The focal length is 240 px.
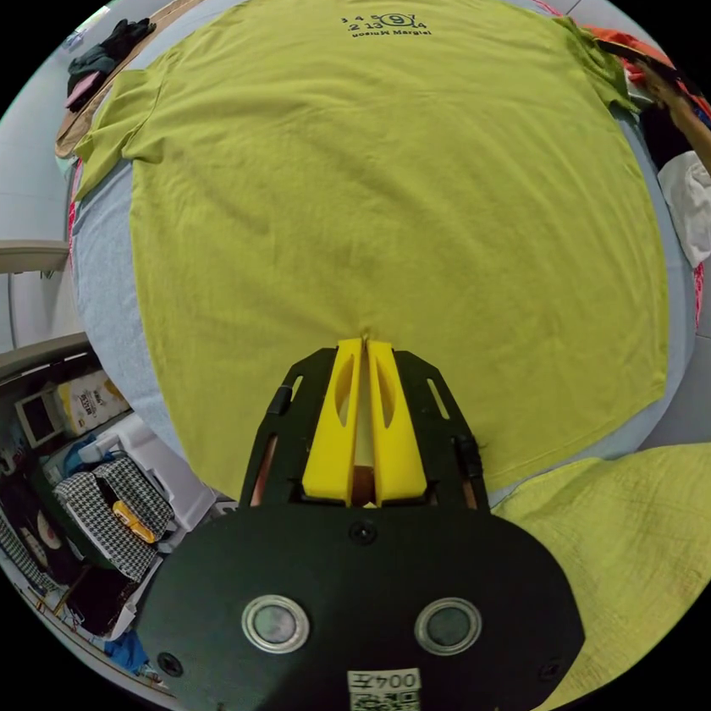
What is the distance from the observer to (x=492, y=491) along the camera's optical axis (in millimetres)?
167

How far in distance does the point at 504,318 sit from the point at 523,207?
0.268 ft

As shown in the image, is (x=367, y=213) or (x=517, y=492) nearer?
(x=367, y=213)

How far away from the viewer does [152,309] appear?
0.150 meters

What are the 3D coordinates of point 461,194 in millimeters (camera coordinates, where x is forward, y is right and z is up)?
(123, 68, 103)

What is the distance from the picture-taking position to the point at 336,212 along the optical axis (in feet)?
0.429

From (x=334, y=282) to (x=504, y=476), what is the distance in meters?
0.203

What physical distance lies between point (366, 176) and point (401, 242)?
4.9 cm

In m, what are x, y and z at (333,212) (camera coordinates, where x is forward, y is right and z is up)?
(0.131, -0.014, 0.088)

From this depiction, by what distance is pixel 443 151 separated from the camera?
0.116m

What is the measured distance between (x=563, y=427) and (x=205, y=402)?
296 mm

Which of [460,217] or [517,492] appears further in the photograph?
[517,492]

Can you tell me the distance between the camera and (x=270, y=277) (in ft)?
0.463

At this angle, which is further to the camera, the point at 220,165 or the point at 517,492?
the point at 517,492

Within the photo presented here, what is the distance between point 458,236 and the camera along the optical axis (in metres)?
0.130

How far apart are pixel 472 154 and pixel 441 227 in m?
0.064

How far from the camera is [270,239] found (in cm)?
13.6

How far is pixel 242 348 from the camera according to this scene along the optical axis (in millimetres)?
152

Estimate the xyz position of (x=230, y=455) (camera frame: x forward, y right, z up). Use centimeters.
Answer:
(17.2, -10.3, -8.3)

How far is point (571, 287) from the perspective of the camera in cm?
13.1

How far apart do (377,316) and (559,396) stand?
0.528ft
